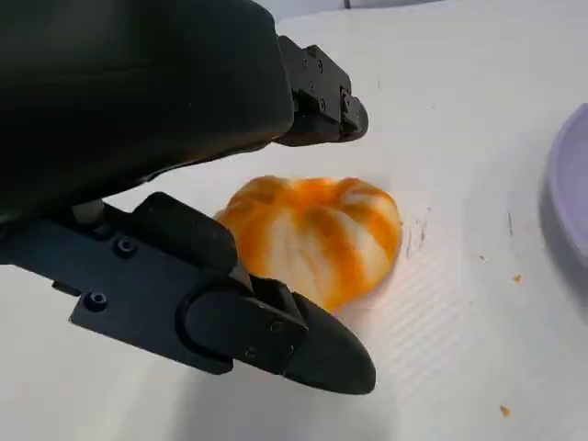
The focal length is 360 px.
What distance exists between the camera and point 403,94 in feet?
1.029

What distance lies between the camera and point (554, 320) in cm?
16.8

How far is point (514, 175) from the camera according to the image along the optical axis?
22.9cm

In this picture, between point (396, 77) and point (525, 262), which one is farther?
point (396, 77)

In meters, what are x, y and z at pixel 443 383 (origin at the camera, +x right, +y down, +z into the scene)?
(0.066, 0.074, 0.163)

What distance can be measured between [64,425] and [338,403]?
0.156 m

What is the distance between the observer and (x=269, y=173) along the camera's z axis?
0.973ft

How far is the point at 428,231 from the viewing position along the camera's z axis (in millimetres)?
219

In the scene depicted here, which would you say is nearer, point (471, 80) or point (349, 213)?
point (349, 213)

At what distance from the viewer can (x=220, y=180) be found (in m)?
0.308

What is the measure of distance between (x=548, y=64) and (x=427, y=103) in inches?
3.85

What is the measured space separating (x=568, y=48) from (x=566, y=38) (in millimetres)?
17

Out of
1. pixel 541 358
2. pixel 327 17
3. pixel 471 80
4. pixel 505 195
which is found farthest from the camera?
pixel 327 17

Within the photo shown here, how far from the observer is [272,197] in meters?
0.199

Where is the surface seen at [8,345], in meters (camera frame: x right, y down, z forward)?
(-0.204, 0.088, 0.252)

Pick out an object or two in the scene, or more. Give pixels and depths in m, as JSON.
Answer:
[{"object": "orange-and-white bread roll", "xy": [322, 231], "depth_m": 0.181}]

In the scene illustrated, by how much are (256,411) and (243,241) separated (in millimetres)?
84

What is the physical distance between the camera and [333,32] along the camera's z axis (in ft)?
1.401
